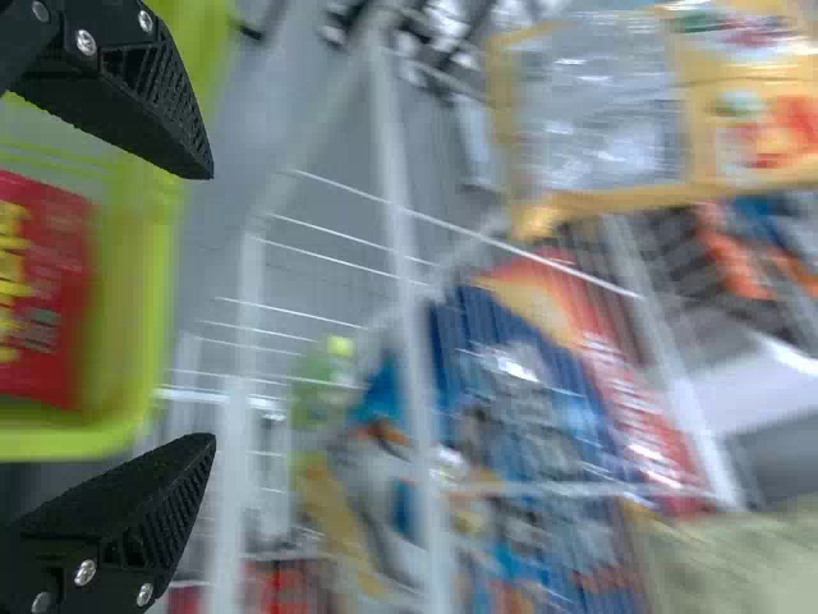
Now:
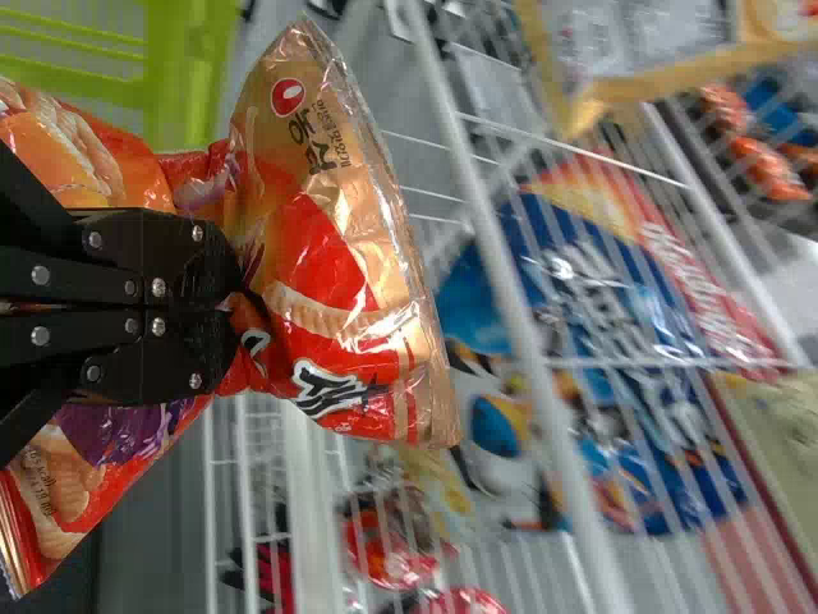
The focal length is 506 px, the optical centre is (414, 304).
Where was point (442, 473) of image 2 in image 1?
[360, 552]
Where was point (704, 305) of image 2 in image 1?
[631, 422]
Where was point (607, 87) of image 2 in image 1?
[559, 199]
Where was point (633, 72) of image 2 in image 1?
[582, 189]
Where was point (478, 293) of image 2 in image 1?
hidden
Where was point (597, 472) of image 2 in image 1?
[506, 578]
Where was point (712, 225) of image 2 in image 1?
[653, 339]
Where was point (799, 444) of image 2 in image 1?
[690, 594]
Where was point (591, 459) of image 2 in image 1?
[501, 564]
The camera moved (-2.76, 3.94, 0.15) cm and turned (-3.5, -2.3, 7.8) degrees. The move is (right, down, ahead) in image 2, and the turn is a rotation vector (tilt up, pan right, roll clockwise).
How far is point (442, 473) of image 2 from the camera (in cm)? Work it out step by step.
In image 1: (360, 552)
Lens distortion: small
With the camera's turn undone = (360, 552) rotated by (3.5, 2.3, -7.8) degrees = (413, 518)
Parallax in y = 518 - 473 = 45 px
Pixels from centre = 518 - 304 = 214 px
Depth = (focal length * move down - pixels from centre * move ahead) / parallax = (506 * 3.94 - 214 * 0.15) / 45 = (1993.64 - 32.1) / 45 = 1961.54 / 45 = 43.6 cm
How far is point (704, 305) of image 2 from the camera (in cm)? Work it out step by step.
In image 1: (631, 422)
Lens distortion: small
With the camera's turn undone = (631, 422) rotated by (3.5, 2.3, -7.8) degrees = (665, 360)
Parallax in y = 360 - 305 = 55 px
Pixels from centre = 360 - 304 = 56 px
Depth = (focal length * move down - pixels from centre * move ahead) / parallax = (506 * 3.94 - 56 * 0.15) / 55 = (1993.64 - 8.4) / 55 = 1985.24 / 55 = 36.1 cm
